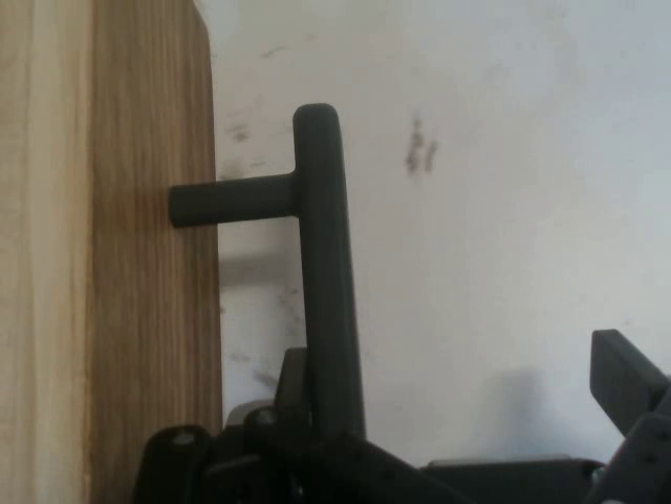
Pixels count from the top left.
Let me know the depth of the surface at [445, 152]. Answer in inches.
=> Roughly 10.5 inches from the viewpoint.
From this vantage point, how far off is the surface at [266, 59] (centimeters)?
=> Depth: 28.5 centimeters.
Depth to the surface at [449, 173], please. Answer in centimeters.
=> The camera is 26.3 centimeters from the surface at [449, 173].
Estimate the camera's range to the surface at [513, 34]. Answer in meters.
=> That's 0.274 meters.
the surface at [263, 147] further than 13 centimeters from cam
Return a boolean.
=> true
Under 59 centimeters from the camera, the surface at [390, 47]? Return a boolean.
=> true
